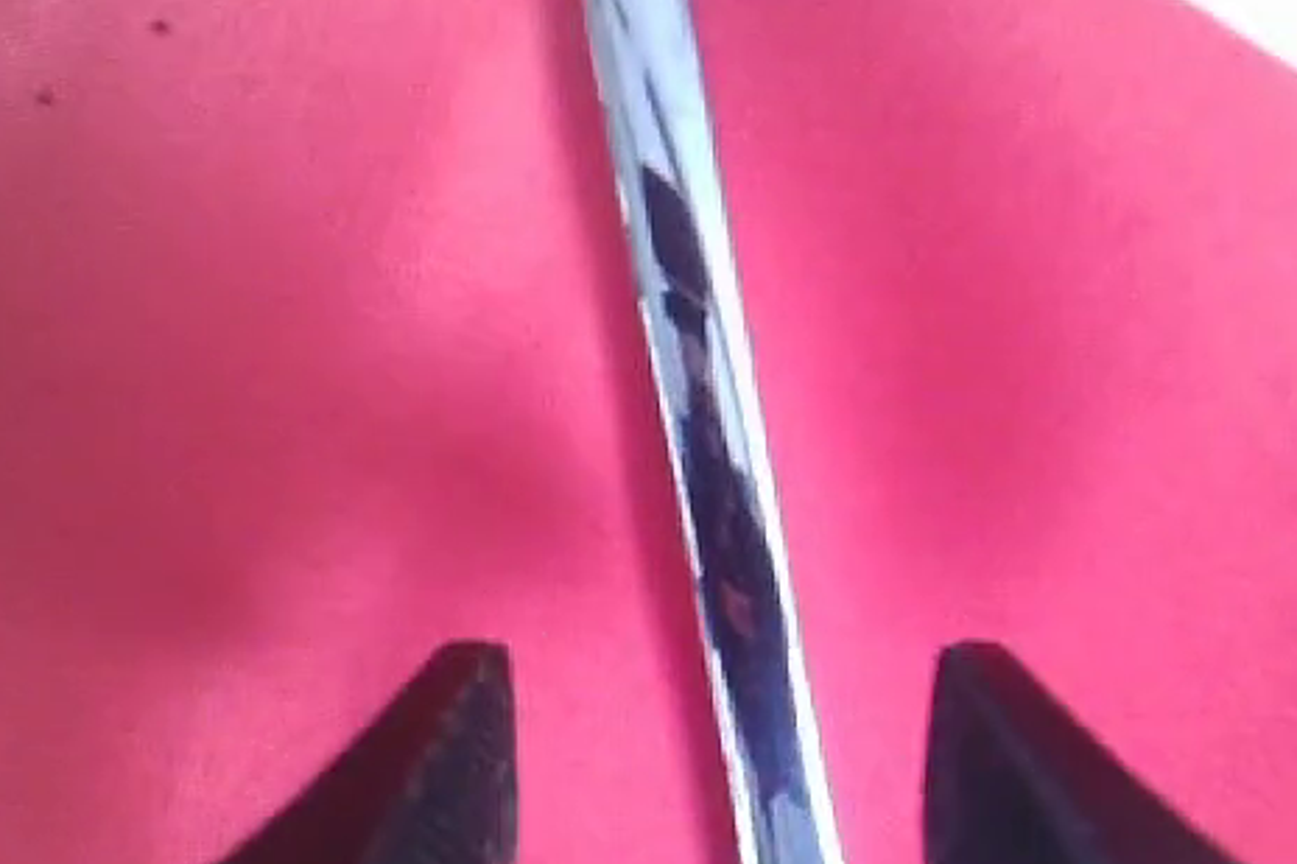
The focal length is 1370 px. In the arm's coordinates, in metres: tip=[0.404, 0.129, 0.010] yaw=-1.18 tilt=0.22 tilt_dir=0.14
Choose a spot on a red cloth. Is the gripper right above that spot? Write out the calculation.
Red cloth: at (238, 398)
Where the gripper would land: (715, 660)
Gap right in the picture ≈ -0.048 m
Gap up in the picture ≈ 0.026 m
Picture right, in the arm's axes = (cos(yaw), sin(yaw)) = (cos(-1.18), sin(-1.18)) = (0.381, -0.925)
Picture up, in the arm's axes = (-sin(yaw), cos(yaw)) = (0.925, 0.381)
Move = gap right * picture right + gap up * picture up = -0.048 * (0.381, -0.925) + 0.026 * (0.925, 0.381) = (0.006, 0.054) m
Target = tip + move = (0.404, 0.129) + (0.006, 0.054) = (0.410, 0.183) m
Distance to move = sqrt(0.006^2 + 0.054^2) = 0.054 m
Lined up (within 0.02 m)? 0.054 >= 0.02, so no
